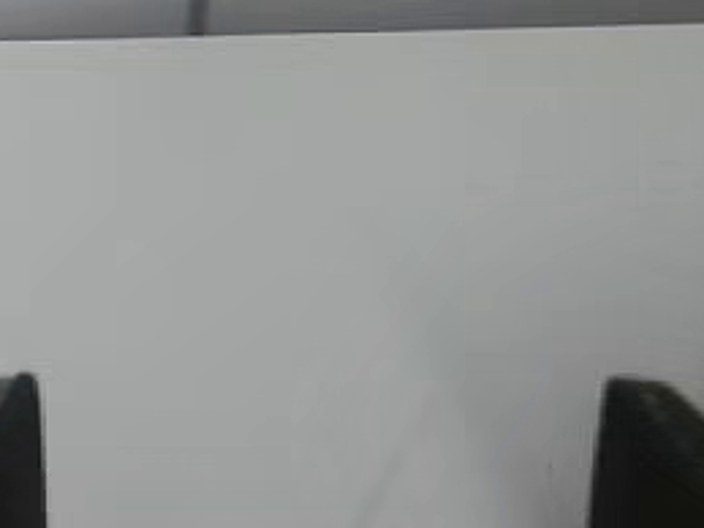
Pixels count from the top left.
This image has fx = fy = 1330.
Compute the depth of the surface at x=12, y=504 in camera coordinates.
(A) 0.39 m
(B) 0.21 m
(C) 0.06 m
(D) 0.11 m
D
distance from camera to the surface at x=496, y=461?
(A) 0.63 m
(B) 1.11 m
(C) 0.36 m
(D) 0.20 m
C
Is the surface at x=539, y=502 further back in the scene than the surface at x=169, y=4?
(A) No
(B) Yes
A
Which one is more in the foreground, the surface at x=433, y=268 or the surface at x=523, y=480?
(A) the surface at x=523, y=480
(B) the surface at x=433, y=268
A
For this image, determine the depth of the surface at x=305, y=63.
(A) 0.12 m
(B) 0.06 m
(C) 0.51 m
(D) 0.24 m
C
